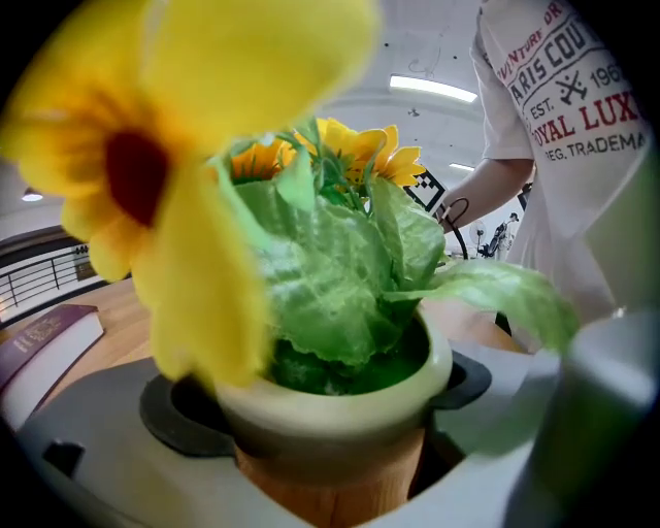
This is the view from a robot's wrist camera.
**How much distance separates the camera from the point at <433, 202>?
A. 6.6 in
B. 13.9 in**
A.

**Let me know the depth of the point at <432, 208>.
A. 3.4 in
B. 13.0 in
C. 6.7 in
D. 25.3 in**
C.

**Distance of the point at <432, 208> relative to the point at <433, 202>? (in inches)**
0.3 in

